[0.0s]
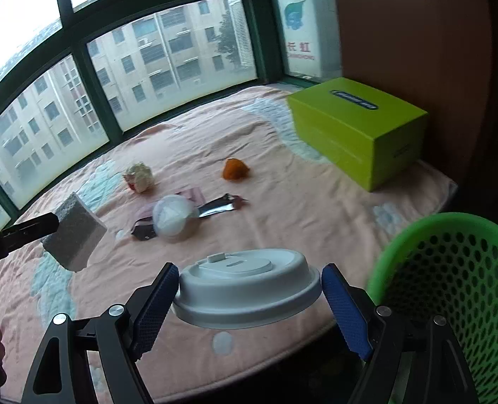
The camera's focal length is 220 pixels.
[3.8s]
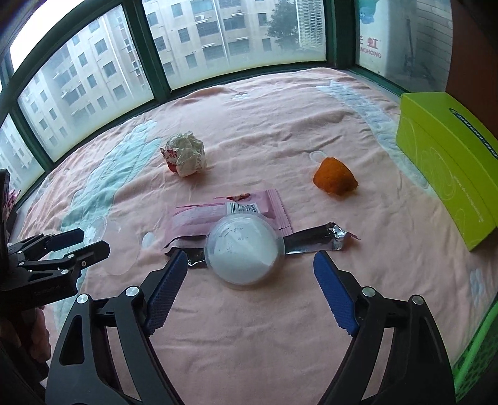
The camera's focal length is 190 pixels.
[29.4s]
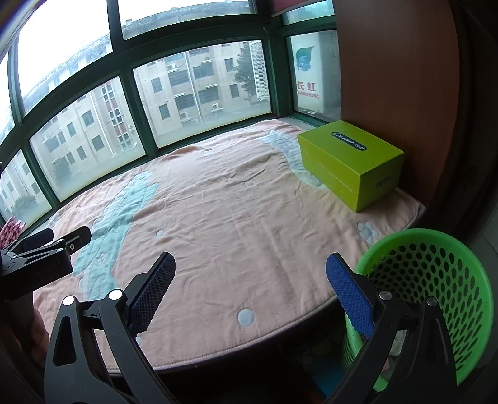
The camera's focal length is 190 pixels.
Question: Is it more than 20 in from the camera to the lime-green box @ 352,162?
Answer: no

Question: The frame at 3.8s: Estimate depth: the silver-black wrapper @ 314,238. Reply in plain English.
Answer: About 6.3 in.

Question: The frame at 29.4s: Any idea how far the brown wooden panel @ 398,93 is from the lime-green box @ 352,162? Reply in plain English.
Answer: About 7.5 in, straight-line.

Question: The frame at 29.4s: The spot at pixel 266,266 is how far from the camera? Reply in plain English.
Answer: Approximately 10.8 in.

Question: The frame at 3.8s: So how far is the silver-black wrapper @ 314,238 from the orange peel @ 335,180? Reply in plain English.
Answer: approx 2.7 in

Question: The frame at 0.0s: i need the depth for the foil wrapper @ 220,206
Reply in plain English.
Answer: Somewhere near 12.2 in.

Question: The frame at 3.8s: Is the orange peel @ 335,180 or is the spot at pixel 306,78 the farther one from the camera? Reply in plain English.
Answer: the spot at pixel 306,78

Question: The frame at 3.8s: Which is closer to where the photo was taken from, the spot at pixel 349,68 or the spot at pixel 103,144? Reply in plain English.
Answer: The spot at pixel 103,144 is closer to the camera.

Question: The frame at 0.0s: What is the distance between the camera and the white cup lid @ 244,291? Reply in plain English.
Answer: I'd estimate 3.8 in.

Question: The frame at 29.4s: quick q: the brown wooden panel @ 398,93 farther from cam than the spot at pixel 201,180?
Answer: no

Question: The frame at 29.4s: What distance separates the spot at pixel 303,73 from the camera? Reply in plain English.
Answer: I'd estimate 35.0 in.

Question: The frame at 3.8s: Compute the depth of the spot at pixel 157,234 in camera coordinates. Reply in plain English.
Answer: About 7.9 in from the camera.

